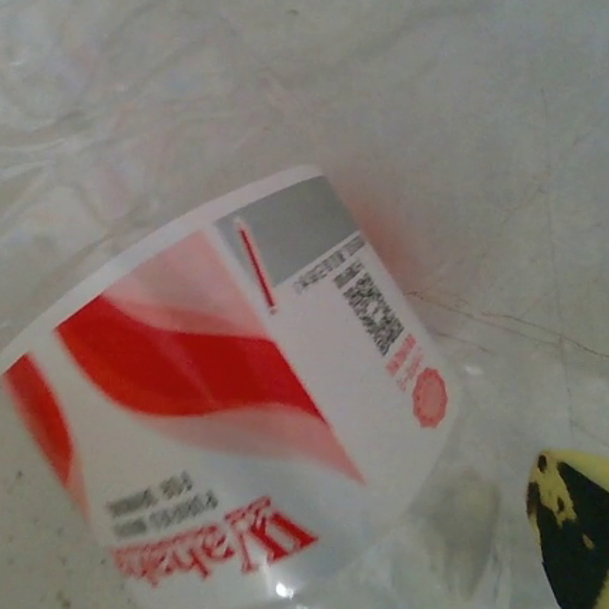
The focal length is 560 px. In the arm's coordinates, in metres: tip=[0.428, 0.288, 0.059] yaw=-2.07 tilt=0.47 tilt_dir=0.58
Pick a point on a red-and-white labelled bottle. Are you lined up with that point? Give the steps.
Red-and-white labelled bottle: pixel (233, 410)
Where the gripper would land: (250, 481)
Error right in the picture ≈ 0.006 m (measured in the arm's xy plane; from this camera angle, the point appears left of the landing spot)
Error up in the picture ≈ 0.024 m
Picture right, in the arm's axes = (cos(yaw), sin(yaw)) = (cos(-2.07), sin(-2.07)) = (-0.479, -0.878)
Picture up, in the arm's axes = (-sin(yaw), cos(yaw)) = (0.878, -0.479)
Move = error right × picture right + error up × picture up = 0.006 × (-0.479, -0.878) + 0.024 × (0.878, -0.479) = (0.018, -0.017) m
New position = tip + move = (0.428, 0.288) + (0.018, -0.017) = (0.446, 0.271) m
Distance to move = √(0.018² + (-0.017)²) = 0.025 m
Lined up (within 0.02 m)? 0.025 ≥ 0.02, so no
